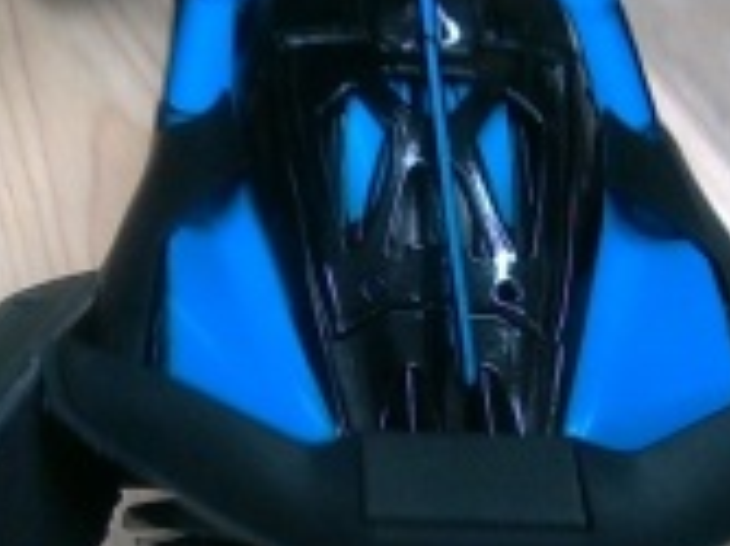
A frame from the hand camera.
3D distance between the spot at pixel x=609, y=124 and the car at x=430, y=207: 0.022 m
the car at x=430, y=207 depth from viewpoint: 0.086 m
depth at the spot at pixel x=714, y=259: 0.088 m
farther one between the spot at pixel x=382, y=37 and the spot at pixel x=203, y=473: the spot at pixel x=382, y=37
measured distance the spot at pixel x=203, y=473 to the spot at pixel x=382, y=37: 0.047 m
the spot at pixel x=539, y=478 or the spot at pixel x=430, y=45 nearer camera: the spot at pixel x=539, y=478
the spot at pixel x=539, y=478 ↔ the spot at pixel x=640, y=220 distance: 0.033 m
